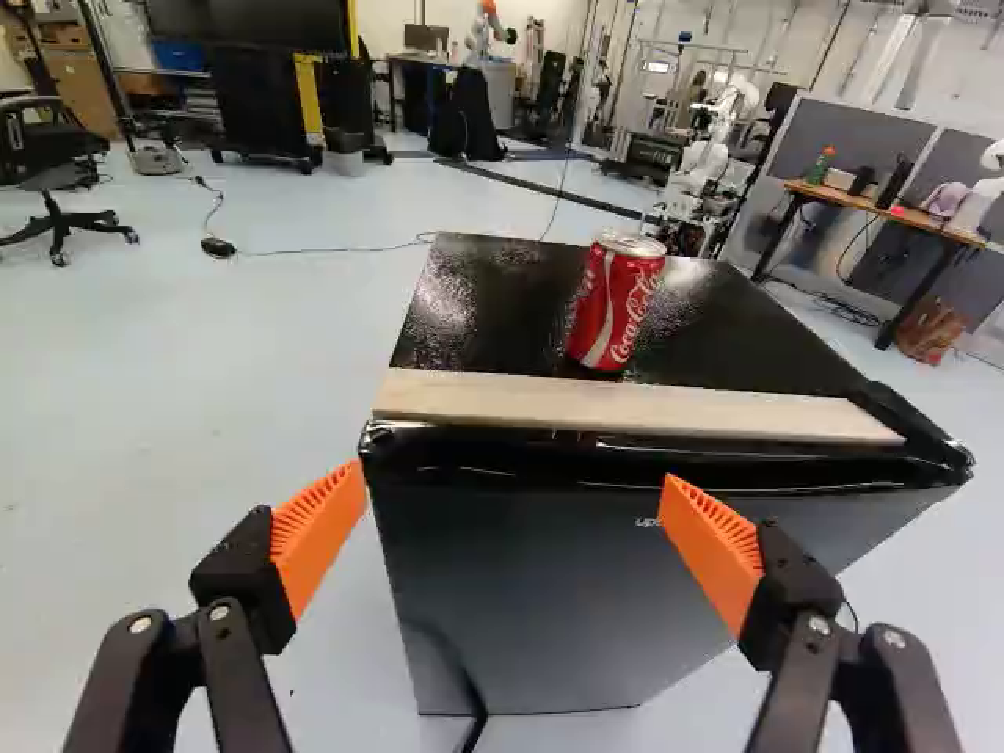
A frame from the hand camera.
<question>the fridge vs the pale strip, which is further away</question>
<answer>the fridge</answer>
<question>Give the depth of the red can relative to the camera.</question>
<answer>28.9 cm</answer>
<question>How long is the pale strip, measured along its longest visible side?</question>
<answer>43.0 cm</answer>
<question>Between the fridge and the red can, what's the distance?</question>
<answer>26.5 cm</answer>
